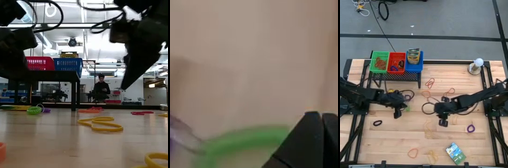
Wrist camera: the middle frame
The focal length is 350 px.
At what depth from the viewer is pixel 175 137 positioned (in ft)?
0.575

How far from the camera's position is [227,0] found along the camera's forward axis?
20.5 cm

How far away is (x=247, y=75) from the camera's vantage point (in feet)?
0.620

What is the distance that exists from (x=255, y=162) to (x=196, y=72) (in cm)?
5.6

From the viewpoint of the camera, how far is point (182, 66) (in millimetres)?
189

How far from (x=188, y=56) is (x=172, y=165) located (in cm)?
5.7

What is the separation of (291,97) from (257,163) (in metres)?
0.038

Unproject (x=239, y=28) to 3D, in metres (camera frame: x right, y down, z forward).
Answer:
(-0.008, -0.032, 0.199)

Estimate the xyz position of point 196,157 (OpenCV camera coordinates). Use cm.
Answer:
(-2.7, 3.5, 17.2)

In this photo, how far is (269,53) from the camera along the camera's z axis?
0.194 meters

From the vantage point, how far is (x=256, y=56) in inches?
7.61

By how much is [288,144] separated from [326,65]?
0.119 m

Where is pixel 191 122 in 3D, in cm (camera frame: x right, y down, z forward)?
(-3.1, 1.9, 17.9)

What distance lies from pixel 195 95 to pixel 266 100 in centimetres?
3.7

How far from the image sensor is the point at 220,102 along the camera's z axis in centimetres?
18.3

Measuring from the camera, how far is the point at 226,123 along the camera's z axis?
17.9cm

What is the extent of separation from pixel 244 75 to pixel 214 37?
2.8 centimetres

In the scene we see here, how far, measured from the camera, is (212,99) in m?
0.183
